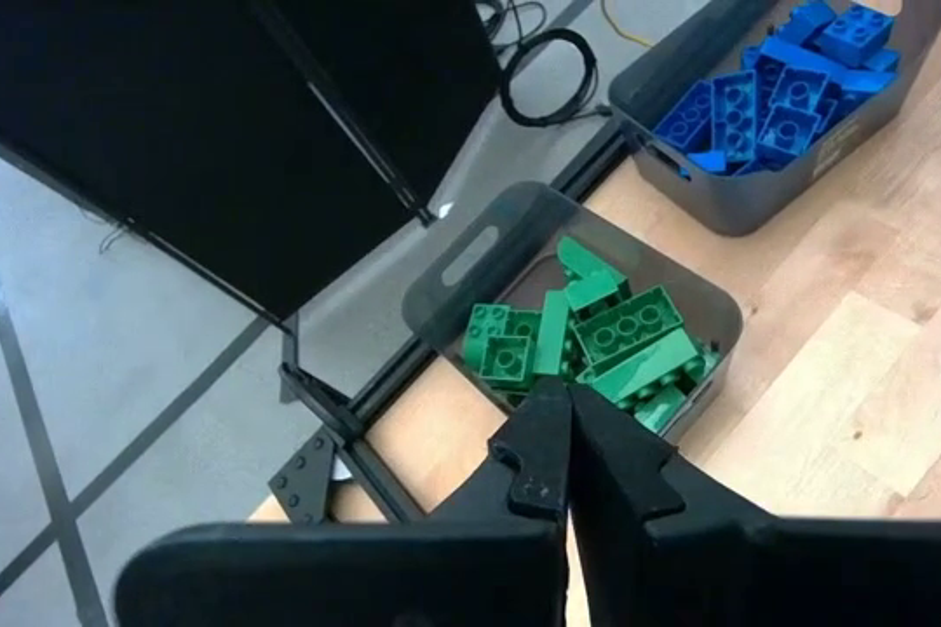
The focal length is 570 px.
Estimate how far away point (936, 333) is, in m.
0.349
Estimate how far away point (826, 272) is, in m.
0.389
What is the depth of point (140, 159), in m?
1.180
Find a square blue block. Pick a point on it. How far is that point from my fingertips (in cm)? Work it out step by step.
Where the fingertips would meet: pixel (564, 418), depth ≈ 11.0 cm
Square blue block: pixel (734, 86), depth ≈ 42.1 cm
Ahead = object depth − fingertip depth = 42.1 − 11.0 = 31.1 cm
Right of the fingertips ≈ 15.7 cm
Down from the fingertips ≈ -19.4 cm
Straight-line distance = √(ahead² + right² + down²) = √(31.1² + 15.7² + (-19.4)²) = 39.9 cm
